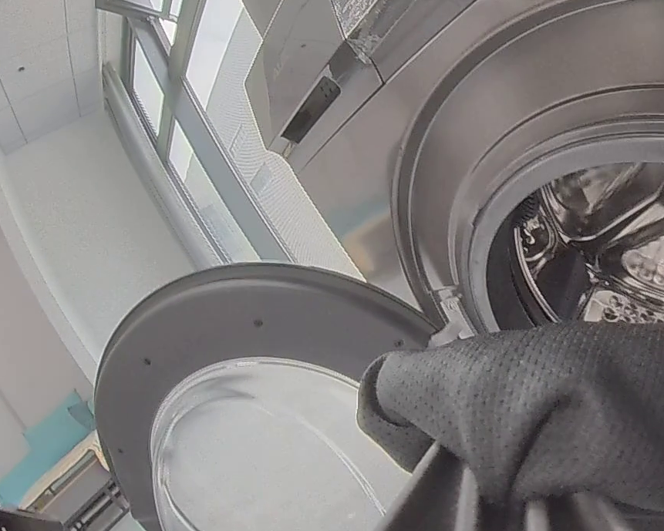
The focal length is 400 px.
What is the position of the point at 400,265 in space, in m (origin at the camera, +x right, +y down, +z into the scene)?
(0.064, 0.001, 0.386)

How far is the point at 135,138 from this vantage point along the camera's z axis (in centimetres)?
348.3

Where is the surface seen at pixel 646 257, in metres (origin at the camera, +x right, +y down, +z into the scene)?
(0.439, 0.001, 0.452)

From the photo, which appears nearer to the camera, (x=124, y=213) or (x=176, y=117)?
(x=176, y=117)

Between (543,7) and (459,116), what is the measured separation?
3.77 inches

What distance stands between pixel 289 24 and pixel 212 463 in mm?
403

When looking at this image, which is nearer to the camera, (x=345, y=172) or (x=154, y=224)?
(x=345, y=172)

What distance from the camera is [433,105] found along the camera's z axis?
0.790 feet

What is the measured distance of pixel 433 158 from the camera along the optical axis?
0.276m

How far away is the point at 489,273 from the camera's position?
308mm

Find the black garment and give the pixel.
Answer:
[616, 421]

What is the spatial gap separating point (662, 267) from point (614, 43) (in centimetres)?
46.4

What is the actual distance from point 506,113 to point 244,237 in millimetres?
2818

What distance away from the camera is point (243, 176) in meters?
2.706

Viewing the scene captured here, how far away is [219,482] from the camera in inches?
15.63

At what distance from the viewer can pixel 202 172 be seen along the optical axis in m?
3.019

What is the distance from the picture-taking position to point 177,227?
3693mm

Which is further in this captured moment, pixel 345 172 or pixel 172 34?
pixel 172 34
